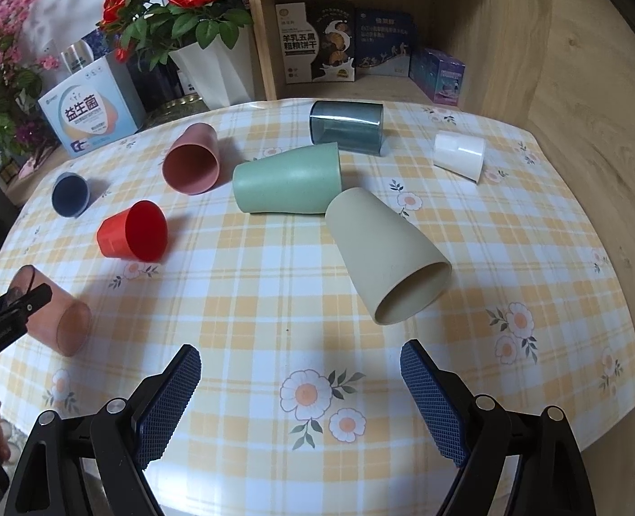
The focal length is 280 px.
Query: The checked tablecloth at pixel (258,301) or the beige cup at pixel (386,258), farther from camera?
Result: checked tablecloth
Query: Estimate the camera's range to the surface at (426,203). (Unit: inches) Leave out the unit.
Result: 12
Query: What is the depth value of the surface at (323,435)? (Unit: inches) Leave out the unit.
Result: 7
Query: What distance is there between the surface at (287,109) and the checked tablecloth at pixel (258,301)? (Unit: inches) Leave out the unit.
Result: 13
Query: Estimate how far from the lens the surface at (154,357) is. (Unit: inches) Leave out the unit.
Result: 8
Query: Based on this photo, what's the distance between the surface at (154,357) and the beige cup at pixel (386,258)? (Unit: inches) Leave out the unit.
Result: 8
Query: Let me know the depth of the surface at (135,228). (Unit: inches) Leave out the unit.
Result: 9
